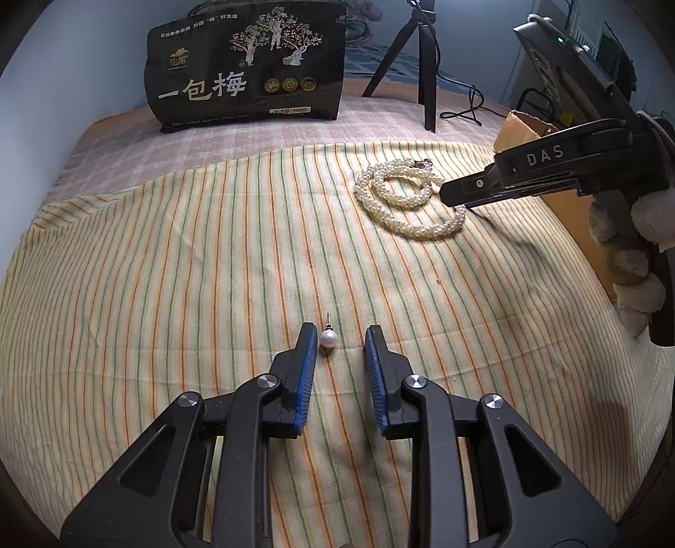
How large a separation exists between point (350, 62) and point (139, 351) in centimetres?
83.5

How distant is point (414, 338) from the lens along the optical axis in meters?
0.129

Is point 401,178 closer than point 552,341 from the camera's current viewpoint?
No

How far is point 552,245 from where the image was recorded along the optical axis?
0.184m

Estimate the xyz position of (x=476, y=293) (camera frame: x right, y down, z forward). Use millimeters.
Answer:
(87, 17, 147)

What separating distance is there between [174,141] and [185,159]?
0.055 meters

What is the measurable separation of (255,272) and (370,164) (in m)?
0.140

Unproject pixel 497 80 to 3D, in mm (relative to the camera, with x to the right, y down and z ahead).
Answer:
(1265, -1478, 1373)

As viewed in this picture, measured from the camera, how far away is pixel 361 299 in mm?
140

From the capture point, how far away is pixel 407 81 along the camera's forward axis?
50.5 centimetres

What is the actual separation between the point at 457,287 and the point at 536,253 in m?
0.102

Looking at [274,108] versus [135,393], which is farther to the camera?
[274,108]

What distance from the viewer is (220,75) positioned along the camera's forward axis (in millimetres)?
206

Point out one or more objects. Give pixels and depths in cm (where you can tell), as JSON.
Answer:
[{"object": "necklace", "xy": [405, 198]}, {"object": "small pearl earring", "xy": [328, 338], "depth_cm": 12.2}, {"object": "tripod", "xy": [426, 63], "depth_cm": 24.8}, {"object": "black printed bag", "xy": [249, 68], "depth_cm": 20.8}, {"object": "striped cloth", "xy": [168, 270], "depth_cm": 13.3}]

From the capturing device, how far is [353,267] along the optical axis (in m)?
0.151

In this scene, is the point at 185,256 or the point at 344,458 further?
the point at 185,256

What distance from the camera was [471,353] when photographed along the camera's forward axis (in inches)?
4.90

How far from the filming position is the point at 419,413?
63 mm
